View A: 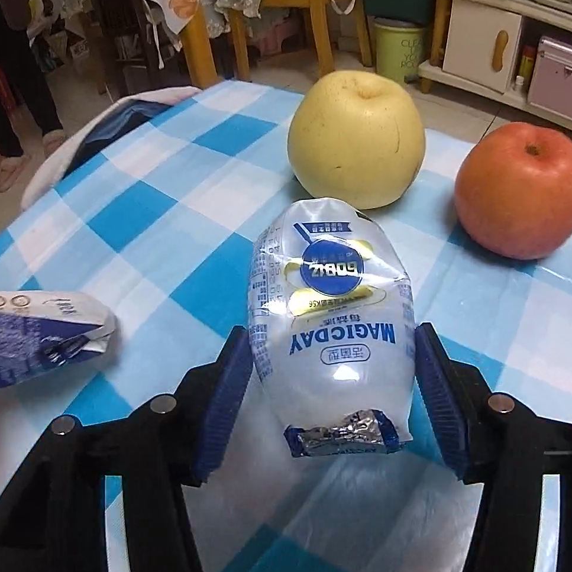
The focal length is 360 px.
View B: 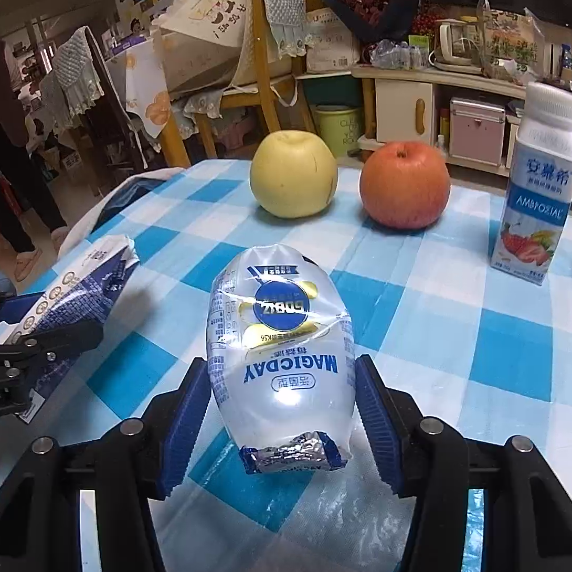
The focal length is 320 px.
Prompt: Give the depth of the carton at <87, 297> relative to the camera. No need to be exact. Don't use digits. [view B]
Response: six inches

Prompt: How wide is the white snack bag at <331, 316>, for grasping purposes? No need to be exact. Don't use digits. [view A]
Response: two inches

